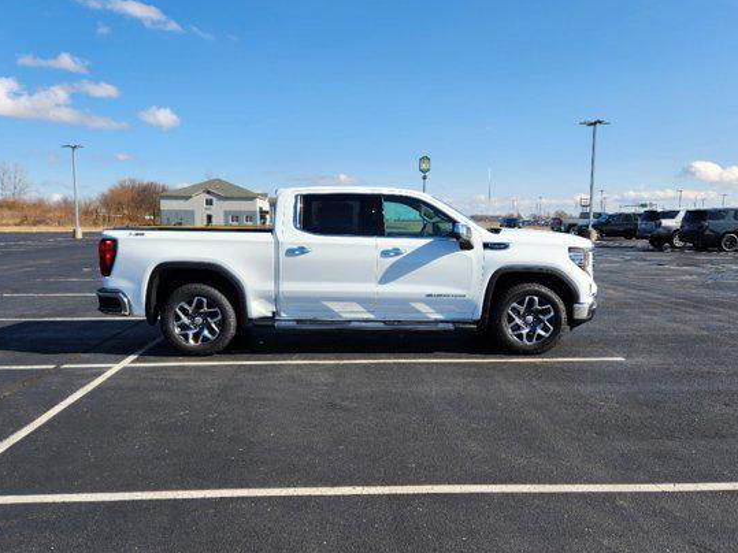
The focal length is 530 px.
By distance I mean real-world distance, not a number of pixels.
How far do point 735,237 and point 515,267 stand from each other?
75.0 feet

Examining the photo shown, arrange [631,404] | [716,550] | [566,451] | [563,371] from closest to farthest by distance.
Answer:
[716,550]
[566,451]
[631,404]
[563,371]

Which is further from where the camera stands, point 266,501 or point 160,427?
point 160,427

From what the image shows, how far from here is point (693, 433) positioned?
4198mm

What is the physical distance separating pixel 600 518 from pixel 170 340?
4868 millimetres

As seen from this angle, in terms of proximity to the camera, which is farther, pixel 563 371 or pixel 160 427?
pixel 563 371

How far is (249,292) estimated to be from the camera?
609 cm

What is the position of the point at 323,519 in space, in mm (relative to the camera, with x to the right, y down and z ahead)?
(-250, 1333, 2903)

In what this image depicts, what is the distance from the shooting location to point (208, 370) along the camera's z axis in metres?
5.68

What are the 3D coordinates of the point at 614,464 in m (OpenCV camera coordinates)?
(1.64, 1.26, 3.64)

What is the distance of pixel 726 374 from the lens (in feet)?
19.0

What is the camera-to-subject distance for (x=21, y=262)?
19.9 metres

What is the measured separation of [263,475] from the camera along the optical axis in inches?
133

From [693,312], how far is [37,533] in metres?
10.00

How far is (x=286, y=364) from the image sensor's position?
5.92m

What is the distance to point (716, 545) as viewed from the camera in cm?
276

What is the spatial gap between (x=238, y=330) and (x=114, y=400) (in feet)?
6.23

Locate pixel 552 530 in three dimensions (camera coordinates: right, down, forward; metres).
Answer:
(0.97, 1.34, 2.85)

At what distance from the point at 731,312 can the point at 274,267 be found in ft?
26.6

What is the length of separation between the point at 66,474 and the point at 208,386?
72.3 inches

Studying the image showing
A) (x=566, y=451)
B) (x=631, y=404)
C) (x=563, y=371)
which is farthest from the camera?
(x=563, y=371)

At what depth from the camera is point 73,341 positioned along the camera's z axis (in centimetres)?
702

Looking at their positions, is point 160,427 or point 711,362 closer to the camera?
point 160,427
